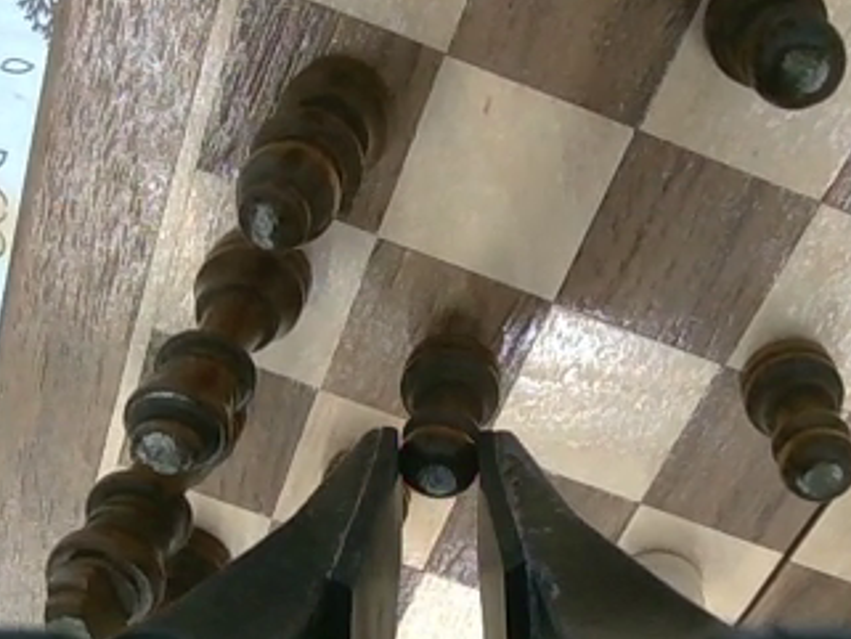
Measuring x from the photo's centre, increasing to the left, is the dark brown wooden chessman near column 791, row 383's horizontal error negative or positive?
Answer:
negative
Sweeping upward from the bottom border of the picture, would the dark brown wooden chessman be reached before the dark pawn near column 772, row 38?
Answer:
yes
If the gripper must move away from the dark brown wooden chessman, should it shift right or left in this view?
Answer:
left
